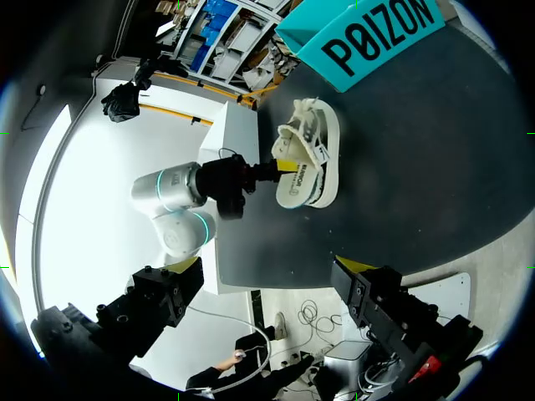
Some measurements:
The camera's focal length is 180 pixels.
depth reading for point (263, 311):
1647 millimeters.
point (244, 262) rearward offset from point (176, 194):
284 millimeters.
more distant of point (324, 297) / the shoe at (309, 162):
Point (324, 297).
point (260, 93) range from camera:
2060 millimeters.
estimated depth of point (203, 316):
1360 millimeters.
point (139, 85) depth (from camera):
1256 millimeters.
